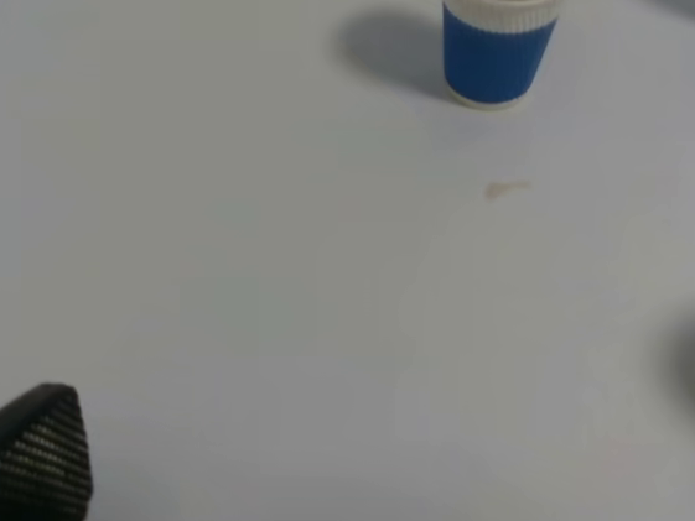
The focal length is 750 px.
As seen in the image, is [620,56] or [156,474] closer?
[156,474]

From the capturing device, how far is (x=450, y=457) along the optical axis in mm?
349

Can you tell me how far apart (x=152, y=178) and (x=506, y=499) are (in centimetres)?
27.5

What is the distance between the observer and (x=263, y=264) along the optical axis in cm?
42.1

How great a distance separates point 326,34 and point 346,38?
0.015 meters

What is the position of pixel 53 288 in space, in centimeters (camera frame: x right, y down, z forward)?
(-16.1, 1.6, 41.3)

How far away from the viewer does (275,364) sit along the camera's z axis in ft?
1.253

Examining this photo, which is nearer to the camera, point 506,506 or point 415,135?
point 506,506

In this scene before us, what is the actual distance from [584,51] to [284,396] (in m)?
0.316

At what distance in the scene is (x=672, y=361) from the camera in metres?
0.379

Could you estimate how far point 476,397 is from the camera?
0.368 meters

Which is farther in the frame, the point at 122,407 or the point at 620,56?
the point at 620,56

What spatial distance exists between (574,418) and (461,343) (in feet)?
0.211

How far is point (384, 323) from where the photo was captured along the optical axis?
15.58 inches

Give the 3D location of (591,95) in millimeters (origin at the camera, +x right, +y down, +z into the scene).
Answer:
(157, -106, 488)

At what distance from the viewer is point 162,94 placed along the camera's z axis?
1.650 feet

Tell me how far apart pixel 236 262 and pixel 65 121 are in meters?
0.169

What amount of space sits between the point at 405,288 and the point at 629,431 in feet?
0.425

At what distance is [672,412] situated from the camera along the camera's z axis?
36.3 cm

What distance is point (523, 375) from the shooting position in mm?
376

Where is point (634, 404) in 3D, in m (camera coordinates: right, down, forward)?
(0.137, 0.069, 0.366)
